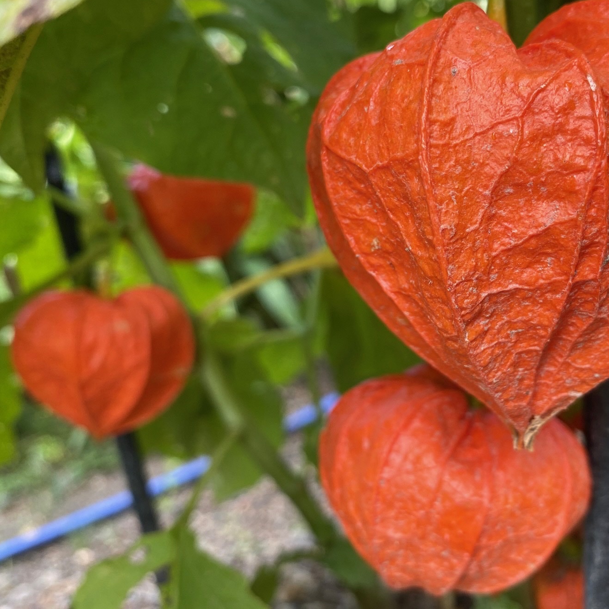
Comparing how far the heart-shaped orange husk at [524, 193] and the black metal stake at [123, 441] are from the camera, the farther is the black metal stake.
The range from the camera to the thin plant stem at [263, 449] is 26.2 cm.
From the lens, the surface at [397, 415] is about 18.0 cm away.
In this photo, of the surface at [166, 138] and the surface at [510, 277], the one closer to the camera is the surface at [510, 277].
The large green leaf at [192, 75] has a depth from the camera of 22.9 cm.
The surface at [187, 41] is at a depth of 23.1 cm.
